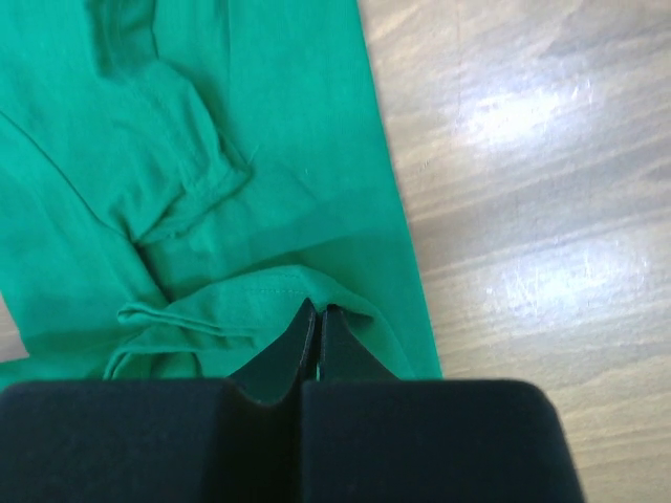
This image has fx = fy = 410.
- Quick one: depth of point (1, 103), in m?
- About 0.199 metres
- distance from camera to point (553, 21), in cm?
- About 15.6 centimetres
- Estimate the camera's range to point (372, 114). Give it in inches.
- About 6.9 inches
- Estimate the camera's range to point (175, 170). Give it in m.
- About 0.190 metres
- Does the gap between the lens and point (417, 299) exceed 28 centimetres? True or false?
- False
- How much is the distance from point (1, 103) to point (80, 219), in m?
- About 0.066 metres
